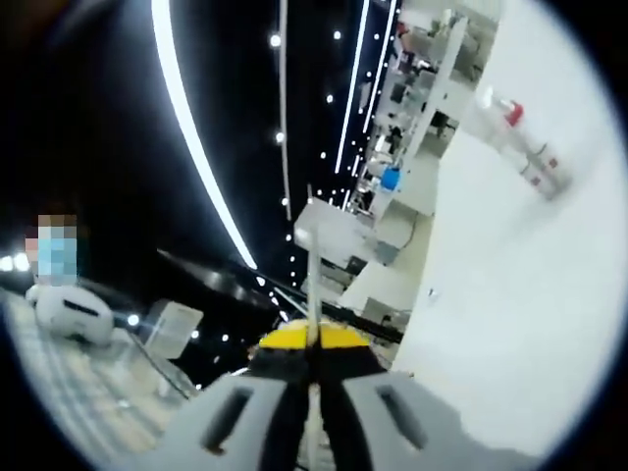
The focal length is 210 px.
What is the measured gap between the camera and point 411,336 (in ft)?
1.534

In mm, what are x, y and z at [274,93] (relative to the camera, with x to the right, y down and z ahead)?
(-603, -2121, 2542)

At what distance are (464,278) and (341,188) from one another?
5.744 metres

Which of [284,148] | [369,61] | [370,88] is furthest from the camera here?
[370,88]

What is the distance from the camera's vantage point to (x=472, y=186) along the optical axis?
456mm

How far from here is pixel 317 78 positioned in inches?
121.16

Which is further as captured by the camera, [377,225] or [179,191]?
[377,225]

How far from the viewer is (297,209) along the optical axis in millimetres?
5095

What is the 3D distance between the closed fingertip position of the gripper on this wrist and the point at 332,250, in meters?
4.590

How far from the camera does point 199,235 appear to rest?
2.656 metres

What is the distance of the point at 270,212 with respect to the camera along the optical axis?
415.6 centimetres

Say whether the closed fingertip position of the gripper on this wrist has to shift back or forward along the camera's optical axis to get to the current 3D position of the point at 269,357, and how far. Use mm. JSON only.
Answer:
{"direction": "back", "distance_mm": 52}

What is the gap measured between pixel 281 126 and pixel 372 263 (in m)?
2.311

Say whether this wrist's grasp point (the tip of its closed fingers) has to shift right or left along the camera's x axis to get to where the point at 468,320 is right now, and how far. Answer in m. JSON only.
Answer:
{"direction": "right", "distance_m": 0.271}

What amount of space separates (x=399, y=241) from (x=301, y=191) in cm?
258.1

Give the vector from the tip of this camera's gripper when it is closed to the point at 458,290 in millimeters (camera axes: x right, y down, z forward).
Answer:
(305, 69, 229)

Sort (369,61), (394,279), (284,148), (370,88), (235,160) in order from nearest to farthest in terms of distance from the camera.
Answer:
1. (394,279)
2. (235,160)
3. (284,148)
4. (369,61)
5. (370,88)

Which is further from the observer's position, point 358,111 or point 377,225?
point 358,111

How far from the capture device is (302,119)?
11.397 ft

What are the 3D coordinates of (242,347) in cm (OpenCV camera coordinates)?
(-183.4, 293.2, 448.0)

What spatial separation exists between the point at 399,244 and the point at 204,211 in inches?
127.85

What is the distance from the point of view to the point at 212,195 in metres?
2.016

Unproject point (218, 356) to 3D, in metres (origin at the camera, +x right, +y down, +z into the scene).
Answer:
(-2.407, 3.086, 4.084)

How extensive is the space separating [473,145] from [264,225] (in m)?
4.001

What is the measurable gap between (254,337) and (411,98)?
695.3 centimetres

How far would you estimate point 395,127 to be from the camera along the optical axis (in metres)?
4.598

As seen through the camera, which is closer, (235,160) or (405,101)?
(235,160)
